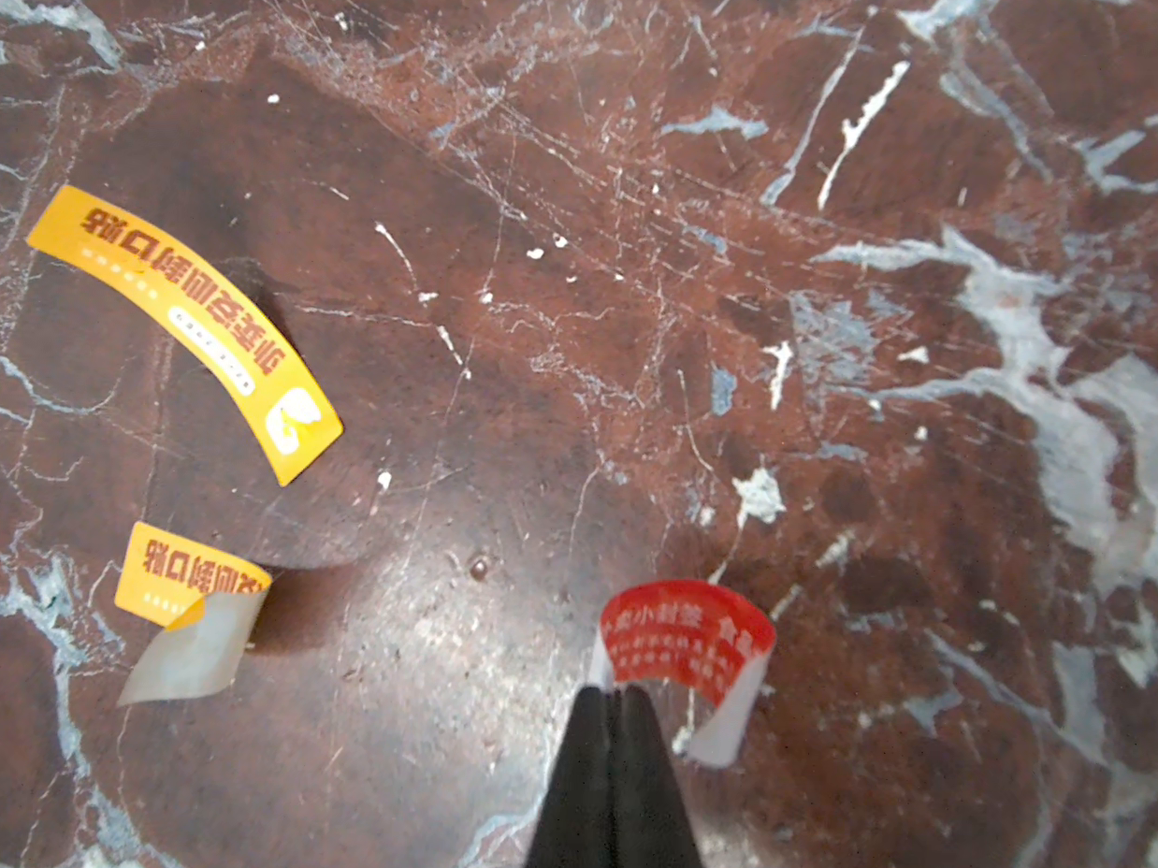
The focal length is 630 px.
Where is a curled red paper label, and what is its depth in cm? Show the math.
Location: (680, 631)
Endpoints: (597, 634), (758, 691)
Span in pixels = √((758 − 597)² + (691 − 634)²) = 171 px
Real span ≈ 3.1 cm
Distance = focal length × real span ÷ span in pixels = 630 × 3.1 ÷ 171 = 11.4 cm
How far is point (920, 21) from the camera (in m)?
0.128
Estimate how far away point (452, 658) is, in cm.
13.5
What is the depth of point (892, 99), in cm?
12.7
